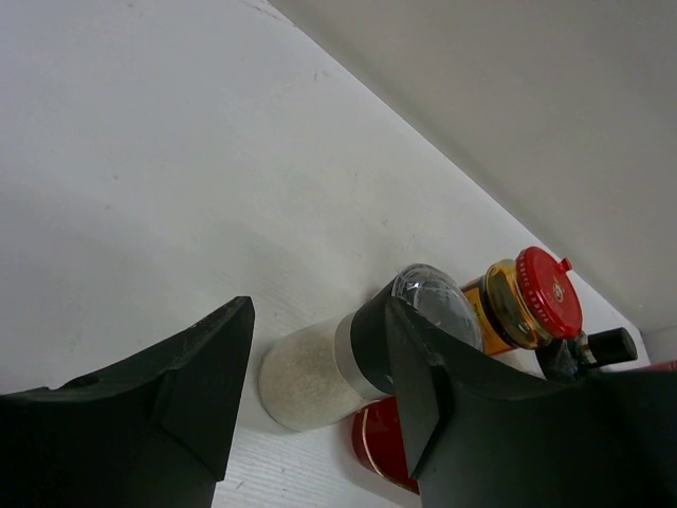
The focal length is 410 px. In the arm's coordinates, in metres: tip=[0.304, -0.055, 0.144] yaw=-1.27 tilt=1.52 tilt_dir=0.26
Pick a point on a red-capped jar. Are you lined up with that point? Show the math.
Red-capped jar: pixel (525, 302)
Going straight down, the gripper lands at: (180, 395)
Offset right in the picture ≈ 0.164 m
Offset up in the picture ≈ 0.058 m
Picture right, in the arm's axes = (cos(yaw), sin(yaw)) = (cos(-1.27), sin(-1.27)) = (0.296, -0.955)
Picture up, in the arm's axes = (-sin(yaw), cos(yaw)) = (0.955, 0.296)
Move = offset right × picture right + offset up × picture up = 0.164 × (0.296, -0.955) + 0.058 × (0.955, 0.296) = (0.104, -0.139) m
Goal = tip + move = (0.304, -0.055) + (0.104, -0.139) = (0.408, -0.194) m
Length of the move = √(0.104² + (-0.139)²) = 0.174 m
Lined up (within 0.02 m)? 0.174 ≥ 0.02, so no
